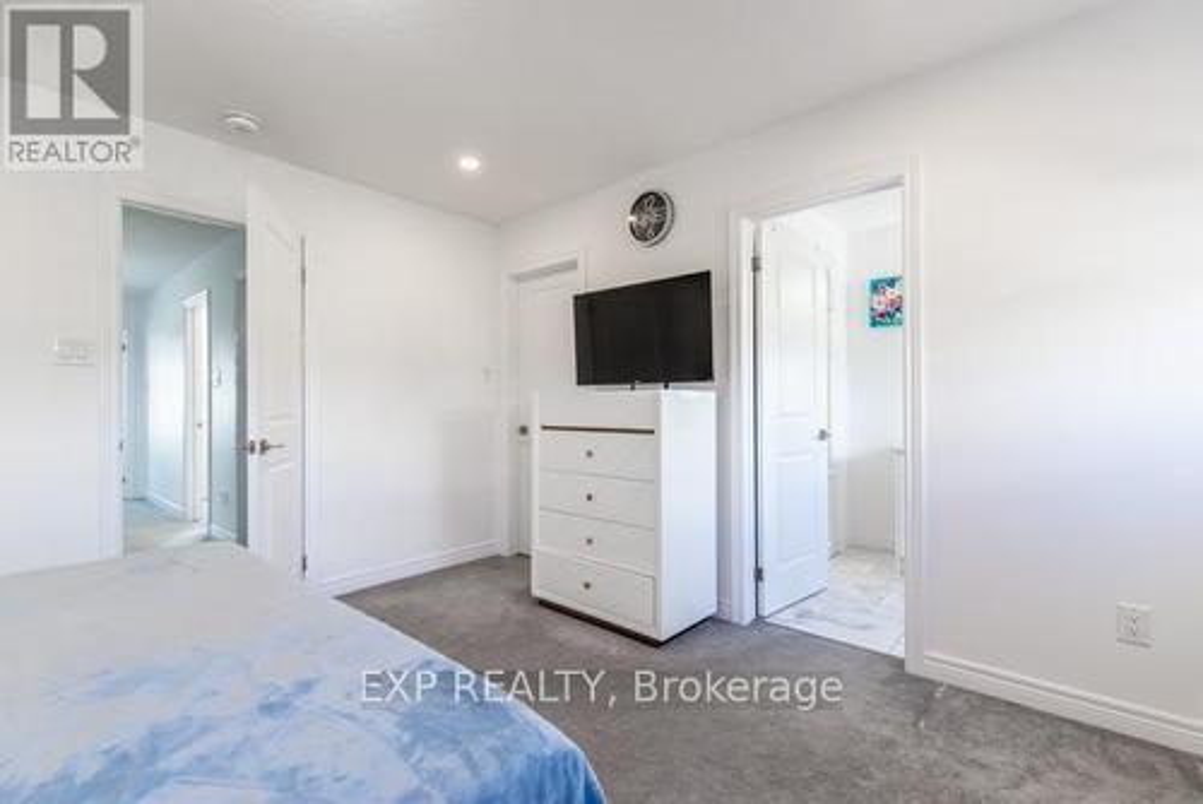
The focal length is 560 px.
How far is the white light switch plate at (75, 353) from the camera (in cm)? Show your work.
Edges: (53, 351), (92, 351)
Physical size ~ 16.4 cm
Apparent size = 92 - 53 = 39 px
Depth = focal length * physical size / apparent size = 560 * 16.4 / 39 = 235.5 cm
